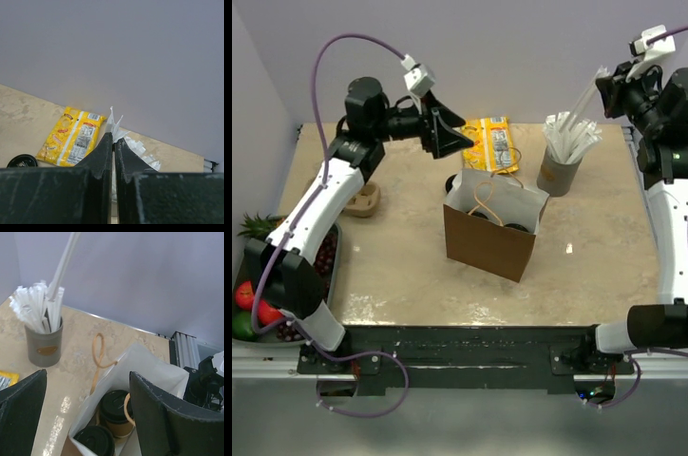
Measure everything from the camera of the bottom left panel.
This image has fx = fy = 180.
How far from the tips of my gripper is the grey cup near 44,346?
0.378 m

